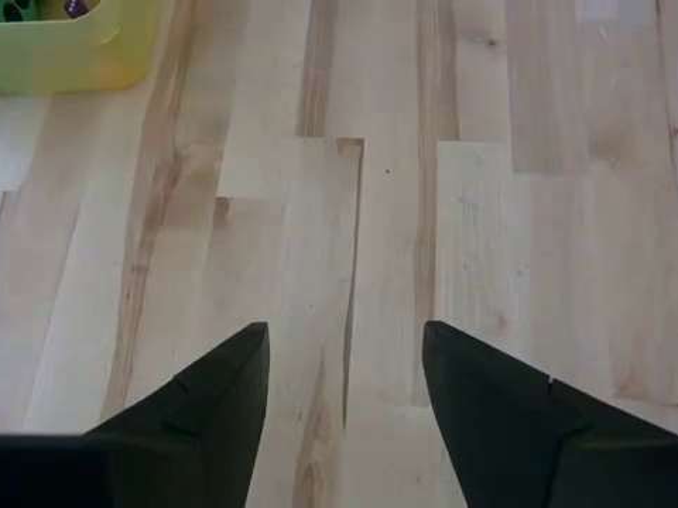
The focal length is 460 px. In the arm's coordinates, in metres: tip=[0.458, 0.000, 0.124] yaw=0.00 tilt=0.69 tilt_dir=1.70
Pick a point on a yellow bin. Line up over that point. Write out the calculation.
Yellow bin: pixel (85, 54)
Spot straight below the gripper: (355, 380)
Error right in the image ≈ -0.155 m
Error up in the image ≈ 0.189 m
Image right, in the arm's axes = (cos(yaw), sin(yaw)) = (cos(0.00), sin(0.00)) = (1.000, 0.000)
Image up, in the arm's axes = (-sin(yaw), cos(yaw)) = (0.000, 1.000)
Move = error right × image right + error up × image up = -0.155 × (1.000, 0.000) + 0.189 × (0.000, 1.000) = (-0.155, 0.189) m
Target = tip + move = (0.458, 0.000) + (-0.155, 0.189) = (0.303, 0.189) m
Length of the move = √((-0.155)² + 0.189²) = 0.244 m
Lined up before moving (within 0.02 m)? 0.244 ≥ 0.02, so no
